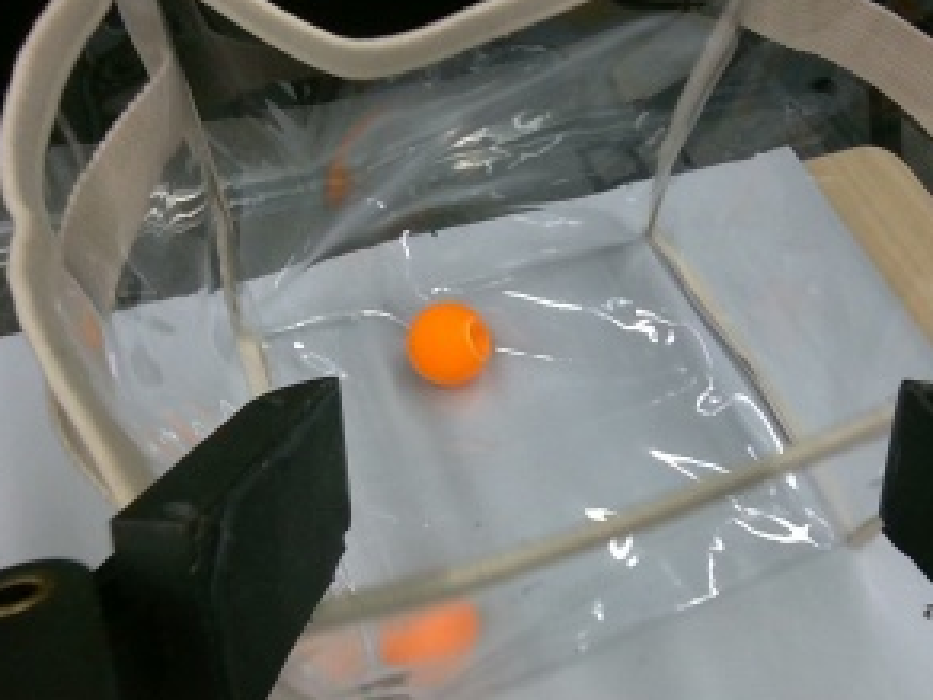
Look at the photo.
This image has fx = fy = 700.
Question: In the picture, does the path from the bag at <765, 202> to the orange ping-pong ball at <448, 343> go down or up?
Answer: down

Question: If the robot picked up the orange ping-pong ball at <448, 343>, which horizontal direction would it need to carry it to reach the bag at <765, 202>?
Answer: right

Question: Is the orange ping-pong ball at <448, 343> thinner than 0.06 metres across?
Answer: yep

